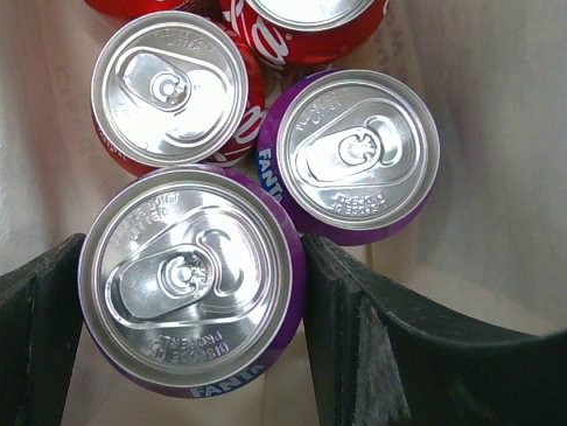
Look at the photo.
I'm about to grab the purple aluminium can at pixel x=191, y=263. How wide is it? Around 5.8 cm, I'd say.
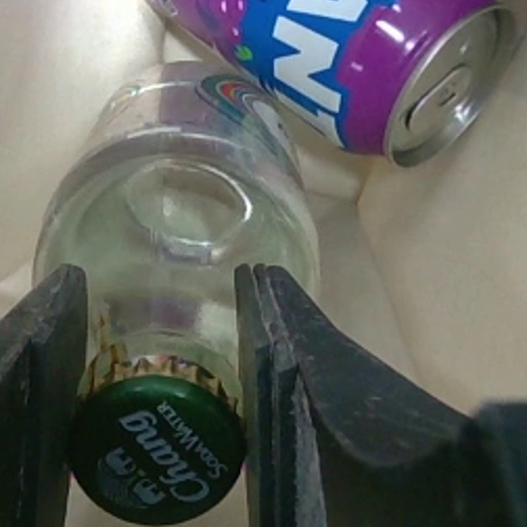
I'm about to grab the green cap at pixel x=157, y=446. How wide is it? Around 2.5 cm, I'd say.
